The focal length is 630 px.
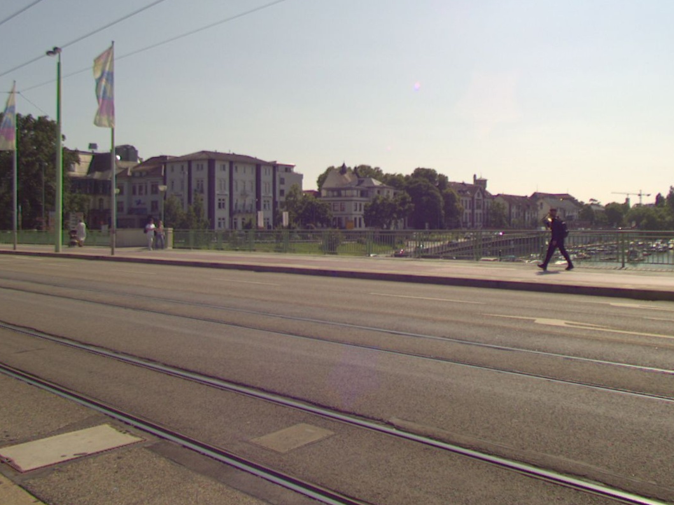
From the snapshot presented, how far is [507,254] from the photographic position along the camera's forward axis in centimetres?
2117

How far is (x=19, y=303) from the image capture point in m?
11.8

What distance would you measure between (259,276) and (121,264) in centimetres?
1052

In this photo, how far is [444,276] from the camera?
57.6 ft

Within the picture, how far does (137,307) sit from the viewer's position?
11.1 meters

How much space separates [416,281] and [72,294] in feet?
28.4

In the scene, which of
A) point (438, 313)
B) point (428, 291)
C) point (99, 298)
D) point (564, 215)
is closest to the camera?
point (438, 313)

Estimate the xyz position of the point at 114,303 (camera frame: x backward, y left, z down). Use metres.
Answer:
(-11.81, 4.06, 0.90)

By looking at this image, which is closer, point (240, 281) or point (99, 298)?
point (99, 298)

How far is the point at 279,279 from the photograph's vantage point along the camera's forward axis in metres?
19.5

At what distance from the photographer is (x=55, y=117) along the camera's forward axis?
34.1 m

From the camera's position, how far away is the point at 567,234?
1797 cm

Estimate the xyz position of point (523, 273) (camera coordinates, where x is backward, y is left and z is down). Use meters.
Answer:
(-17.84, -5.26, 0.57)

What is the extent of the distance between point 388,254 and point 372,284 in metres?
7.39

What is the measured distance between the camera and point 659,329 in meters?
9.34

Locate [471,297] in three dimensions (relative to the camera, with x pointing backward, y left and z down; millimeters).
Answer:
(-13890, -2952, 947)

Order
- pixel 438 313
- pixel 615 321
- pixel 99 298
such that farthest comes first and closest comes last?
pixel 99 298 > pixel 438 313 > pixel 615 321

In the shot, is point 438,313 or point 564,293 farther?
point 564,293

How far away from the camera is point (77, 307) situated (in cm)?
1128

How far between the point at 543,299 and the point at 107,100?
23.4m

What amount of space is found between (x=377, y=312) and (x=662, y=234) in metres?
11.1

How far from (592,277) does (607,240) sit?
3.19 meters
